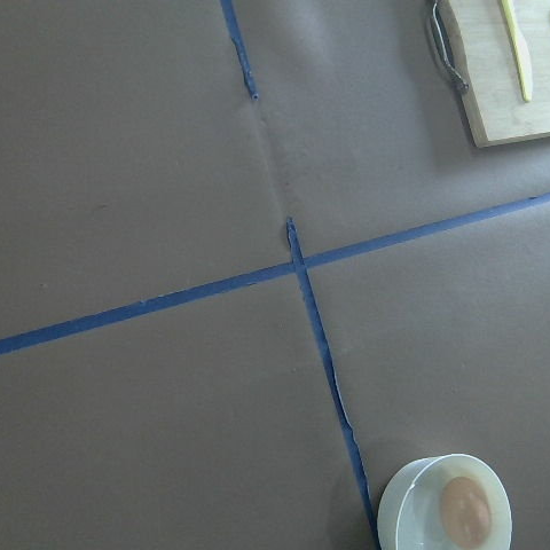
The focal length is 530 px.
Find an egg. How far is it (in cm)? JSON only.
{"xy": [463, 503], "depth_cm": 45.6}
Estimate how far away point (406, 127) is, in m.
0.52
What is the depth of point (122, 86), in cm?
41.3
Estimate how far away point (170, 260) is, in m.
0.41
